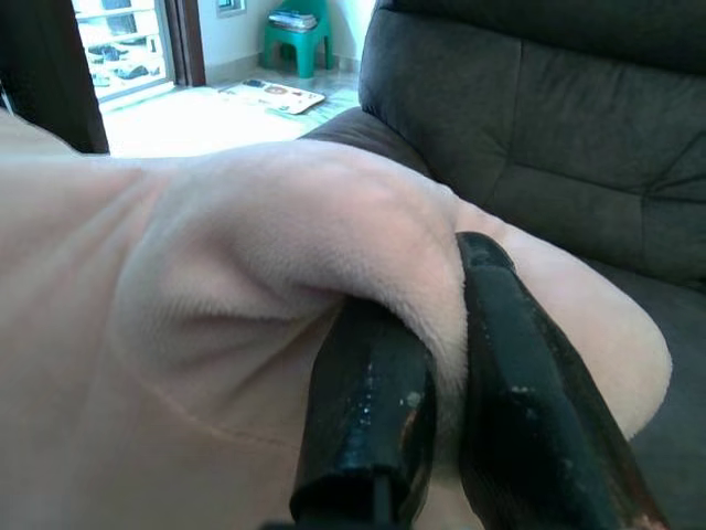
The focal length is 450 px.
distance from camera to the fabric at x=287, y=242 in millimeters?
approximately 65 mm
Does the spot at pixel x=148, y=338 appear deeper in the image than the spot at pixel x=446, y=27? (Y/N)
N
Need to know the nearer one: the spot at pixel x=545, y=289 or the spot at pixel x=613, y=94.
the spot at pixel x=545, y=289
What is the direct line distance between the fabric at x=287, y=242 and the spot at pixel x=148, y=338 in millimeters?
approximately 36 mm
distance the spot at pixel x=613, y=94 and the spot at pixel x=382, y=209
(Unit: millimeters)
approximately 796 mm
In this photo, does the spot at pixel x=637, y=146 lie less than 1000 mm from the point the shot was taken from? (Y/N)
Y
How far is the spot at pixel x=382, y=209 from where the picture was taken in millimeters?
approximately 65 mm
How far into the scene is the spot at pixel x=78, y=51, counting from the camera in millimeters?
approximately 936 mm
